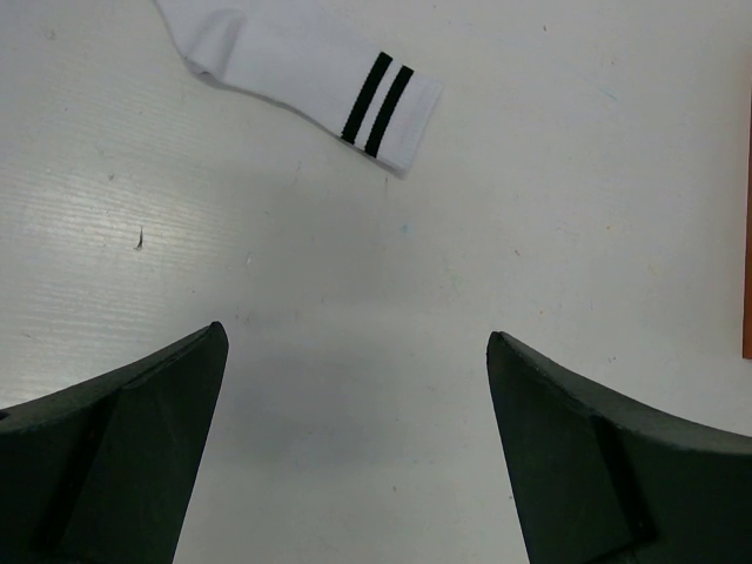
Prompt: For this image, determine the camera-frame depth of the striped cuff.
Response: 0.322 m

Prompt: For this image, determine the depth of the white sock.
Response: 0.295 m

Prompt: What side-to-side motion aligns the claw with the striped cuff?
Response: 0.018 m to the right

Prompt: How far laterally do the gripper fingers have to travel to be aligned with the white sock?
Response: 0.054 m to the left

